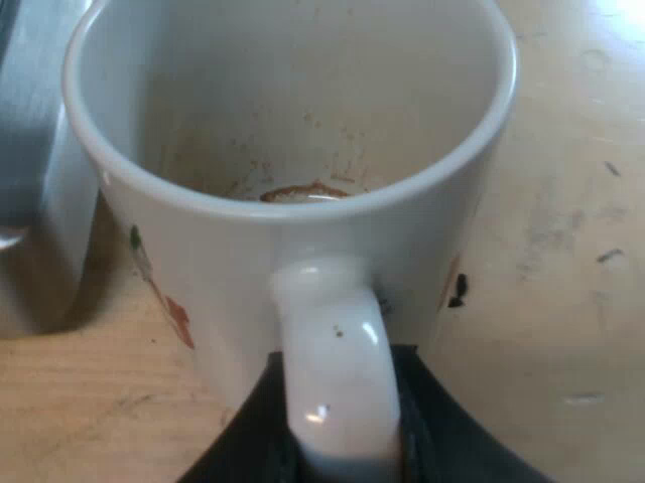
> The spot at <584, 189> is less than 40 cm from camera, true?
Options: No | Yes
Yes
